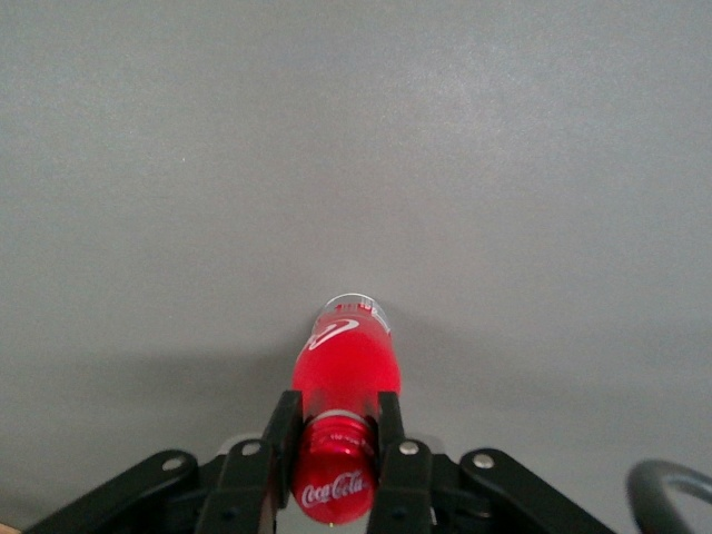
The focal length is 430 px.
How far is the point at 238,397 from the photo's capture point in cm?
31.4

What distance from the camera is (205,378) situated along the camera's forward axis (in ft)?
1.02

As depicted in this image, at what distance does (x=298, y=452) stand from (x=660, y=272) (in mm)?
306

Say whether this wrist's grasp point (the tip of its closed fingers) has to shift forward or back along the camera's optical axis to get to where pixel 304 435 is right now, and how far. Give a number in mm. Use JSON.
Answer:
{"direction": "back", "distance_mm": 26}

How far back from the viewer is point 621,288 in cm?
31.2

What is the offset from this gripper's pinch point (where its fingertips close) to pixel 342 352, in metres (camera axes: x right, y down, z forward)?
(0.002, -0.019, 0.021)

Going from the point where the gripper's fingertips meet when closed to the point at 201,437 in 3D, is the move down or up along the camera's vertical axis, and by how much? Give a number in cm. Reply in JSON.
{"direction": "down", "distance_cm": 7.3}

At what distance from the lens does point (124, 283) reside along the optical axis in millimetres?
304

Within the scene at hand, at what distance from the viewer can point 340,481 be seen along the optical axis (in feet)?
0.39

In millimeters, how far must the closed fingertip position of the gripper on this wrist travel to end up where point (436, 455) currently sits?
53

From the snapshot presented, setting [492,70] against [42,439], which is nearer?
[492,70]

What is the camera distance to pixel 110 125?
29.3 centimetres

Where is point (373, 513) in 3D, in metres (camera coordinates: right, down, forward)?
(0.002, 0.046, 0.079)

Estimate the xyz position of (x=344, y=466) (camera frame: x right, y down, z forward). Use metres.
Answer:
(-0.005, 0.056, 0.119)

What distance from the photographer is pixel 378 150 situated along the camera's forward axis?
11.74 inches

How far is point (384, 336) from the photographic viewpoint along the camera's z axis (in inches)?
8.44

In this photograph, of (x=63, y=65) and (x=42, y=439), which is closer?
(x=63, y=65)

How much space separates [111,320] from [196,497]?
10.48 inches

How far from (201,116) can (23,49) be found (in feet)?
0.41

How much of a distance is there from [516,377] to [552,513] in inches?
9.81

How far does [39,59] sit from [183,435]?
11.04 inches

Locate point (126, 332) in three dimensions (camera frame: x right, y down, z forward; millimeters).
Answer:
(-170, 47, 308)

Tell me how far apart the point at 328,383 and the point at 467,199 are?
194mm

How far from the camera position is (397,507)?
80 millimetres
